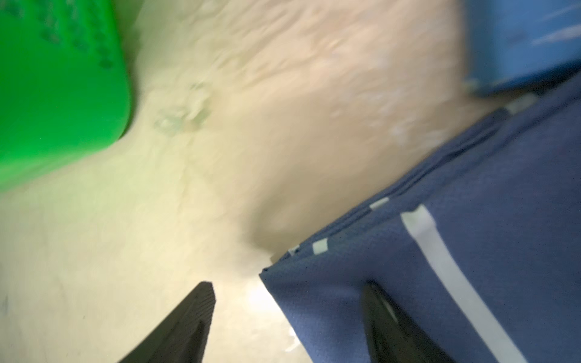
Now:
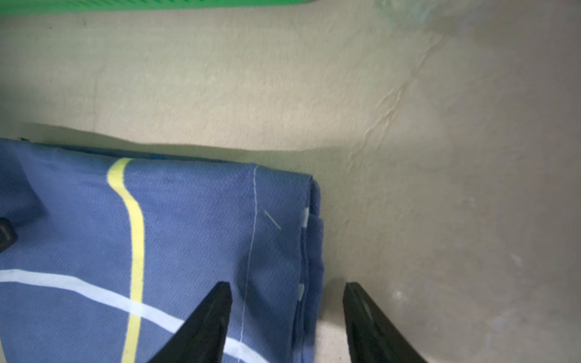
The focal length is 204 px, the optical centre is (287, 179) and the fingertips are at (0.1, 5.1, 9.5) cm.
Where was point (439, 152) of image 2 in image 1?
[218, 205]
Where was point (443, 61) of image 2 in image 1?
[198, 147]
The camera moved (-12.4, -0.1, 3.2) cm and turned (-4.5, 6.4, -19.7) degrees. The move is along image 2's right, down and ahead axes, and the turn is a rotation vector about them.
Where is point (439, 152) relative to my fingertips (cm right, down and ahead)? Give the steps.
In image 1: (218, 205)
Lens distortion: small
With the camera's turn undone = (218, 205) rotated by (4.5, -6.4, 19.7) degrees = (190, 160)
Shift in x = 190 − 439 = -249 px
Pixels from centre = 190 − 287 = -97 px
Depth = (focal length × move right − pixels from centre × move ahead) ÷ shift = (204 × (-12.4) − (-97) × 3.2) ÷ (-249) = (-2529.6 − (-310.4)) ÷ (-249) = -2219.2 ÷ (-249) = 8.9 cm
Right of the camera = (x − centre x) × depth ÷ focal length = (439 − 287) × 8.9 ÷ 204 = 6.6 cm
Down from the camera = (y − centre y) × depth ÷ focal length = (152 − 179) × 8.9 ÷ 204 = -1.2 cm
Offset = (right, down, depth) − fingertips = (6.6, -1.2, 8.9) − (0.1, 5.1, 9.5) = (6.5, -6.3, -0.6) cm
Between the fingers? no
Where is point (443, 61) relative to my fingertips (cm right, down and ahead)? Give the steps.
In image 1: (198, 147)
Lens distortion: small
With the camera's turn undone = (198, 147) rotated by (4.5, -6.4, 19.7) degrees = (188, 94)
Shift in x = 188 − 443 = -255 px
Pixels from centre = 188 − 287 = -99 px
Depth = (focal length × move right − pixels from centre × move ahead) ÷ shift = (204 × (-12.4) − (-99) × 3.2) ÷ (-255) = (-2529.6 − (-316.8)) ÷ (-255) = -2212.8 ÷ (-255) = 8.7 cm
Right of the camera ≈ 6.7 cm
Down from the camera ≈ -4.7 cm
Offset = (right, down, depth) − fingertips = (6.7, -4.7, 8.7) − (0.1, 5.1, 9.5) = (6.6, -9.8, -0.8) cm
Between the fingers? no
